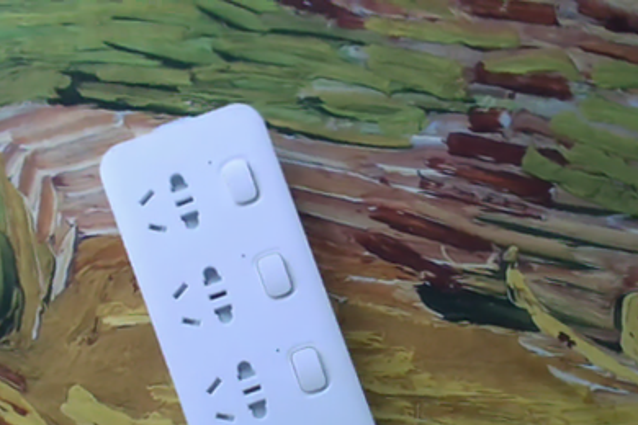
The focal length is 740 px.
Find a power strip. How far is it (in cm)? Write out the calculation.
Location: (257, 357)
Edge pixels: (168, 361), (329, 302)
Size in pixels = sqrt((329 - 168)^2 + (361 - 302)^2) = 171 px
True size ≈ 7.0 cm
Distance = focal length * true size / size in pixels = 740 * 7.0 / 171 = 30.3 cm
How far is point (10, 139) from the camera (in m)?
0.334
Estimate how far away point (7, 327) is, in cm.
33.0
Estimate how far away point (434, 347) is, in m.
0.329
